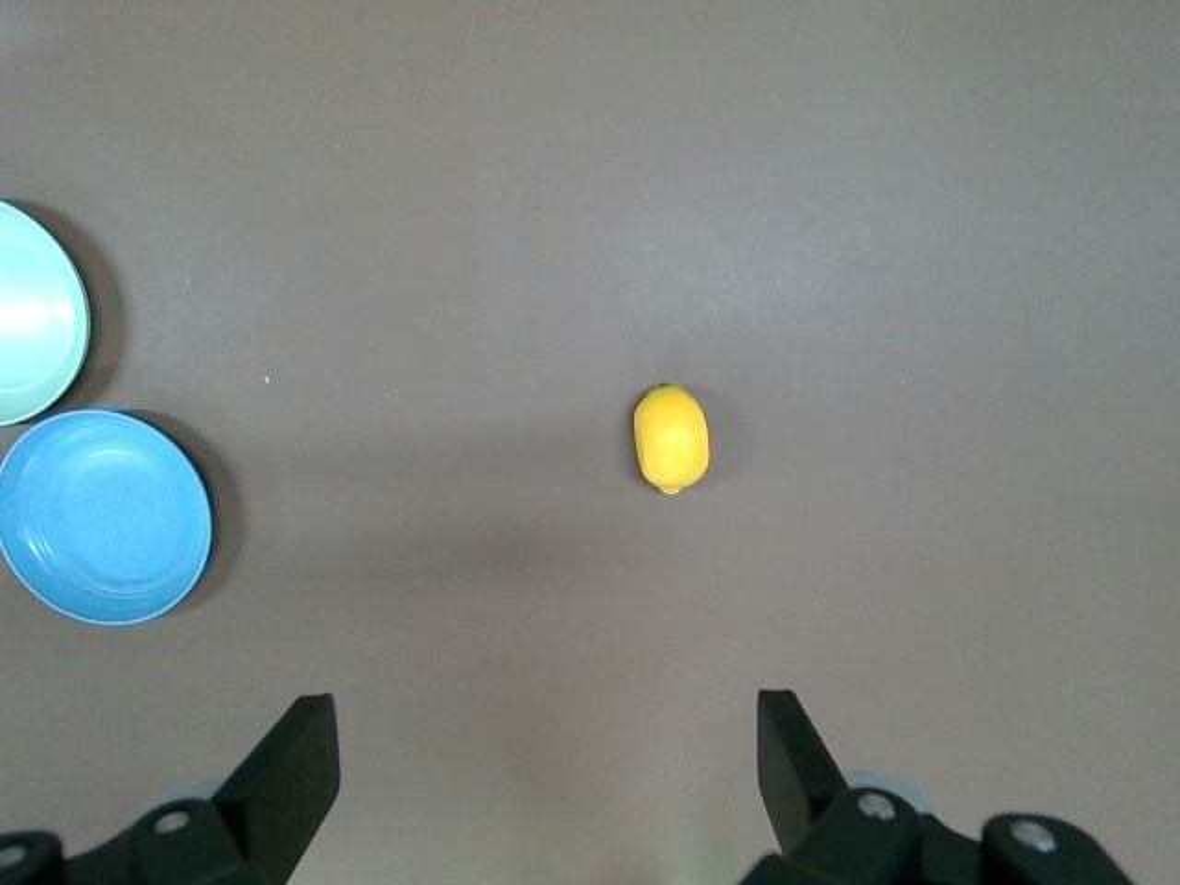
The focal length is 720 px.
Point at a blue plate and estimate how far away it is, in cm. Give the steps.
Position in the image: (104, 506)
Opposite edges: (106, 412), (106, 624)
Apparent span = 624 - 412 = 212 px
Physical span ~ 19.6 cm
Distance = focal length * physical span / apparent span = 720 * 19.6 / 212 = 66.6 cm
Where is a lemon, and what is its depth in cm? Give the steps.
Position in the image: (670, 419)
Opposite edges: (666, 384), (677, 490)
Apparent span = sqrt((677 - 666)**2 + (490 - 384)**2) = 107 px
Physical span ~ 8.8 cm
Distance = focal length * physical span / apparent span = 720 * 8.8 / 107 = 59.2 cm
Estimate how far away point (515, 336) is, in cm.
61.8
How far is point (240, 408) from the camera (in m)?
0.638
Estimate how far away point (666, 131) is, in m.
0.586
